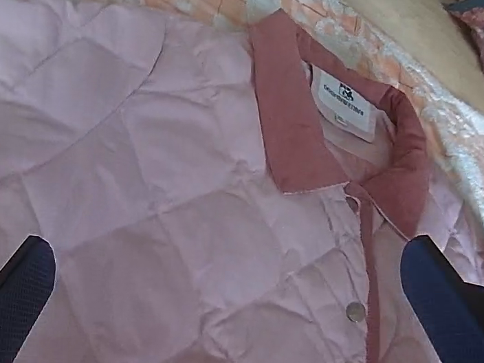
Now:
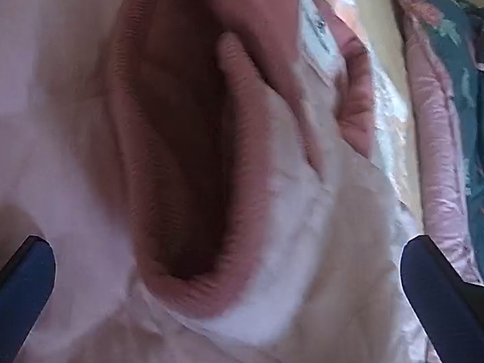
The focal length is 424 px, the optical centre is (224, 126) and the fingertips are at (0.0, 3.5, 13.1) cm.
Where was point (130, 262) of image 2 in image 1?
[198, 314]
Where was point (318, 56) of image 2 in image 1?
[354, 120]
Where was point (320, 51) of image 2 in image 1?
[355, 117]
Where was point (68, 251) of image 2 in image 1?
[148, 311]
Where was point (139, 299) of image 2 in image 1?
[208, 337]
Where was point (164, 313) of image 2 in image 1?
[229, 345]
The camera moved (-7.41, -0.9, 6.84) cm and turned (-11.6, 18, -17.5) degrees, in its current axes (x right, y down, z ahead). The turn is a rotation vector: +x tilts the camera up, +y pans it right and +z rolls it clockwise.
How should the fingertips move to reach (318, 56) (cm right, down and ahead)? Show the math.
Match in image 1: (354, 120)
Lens distortion: small
Without the rotation = (354, 120) rotated by (11.6, -18, 17.5) degrees = (228, 54)
Disparity in x = 228 - 318 = -90 px
Pixels from centre = 228 - 224 = 4 px
Depth = (focal length * move right - pixels from centre * move ahead) / disparity = (424 * (-7.41) - 4 * 6.84) / (-90) = (-3141.84 - 27.36) / (-90) = -3169.2 / (-90) = 35.2 cm
Right of the camera: about 8.0 cm
Down from the camera: about -6.0 cm
Offset = (right, down, depth) - fingertips = (8.0, -6.0, 35.2) - (0.0, 3.5, 13.1) = (8.0, -9.5, 22.1) cm
Would closing now pinch that exact spot? no
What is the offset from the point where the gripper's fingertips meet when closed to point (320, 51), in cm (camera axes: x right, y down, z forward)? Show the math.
Match in image 1: (355, 117)
Lens distortion: small
Without the rotation = (355, 117) rotated by (11.6, -18, 17.5) degrees = (230, 52)
Disparity in x = 230 - 320 = -90 px
Pixels from centre = 230 - 224 = 6 px
Depth = (focal length * move right - pixels from centre * move ahead) / disparity = (424 * (-7.41) - 6 * 6.84) / (-90) = (-3141.84 - 41.04) / (-90) = -3182.88 / (-90) = 35.4 cm
Right of the camera: about 8.2 cm
Down from the camera: about -6.3 cm
Offset = (right, down, depth) - fingertips = (8.2, -6.3, 35.4) - (0.0, 3.5, 13.1) = (8.2, -9.8, 22.3) cm
Would closing now pinch that exact spot? no
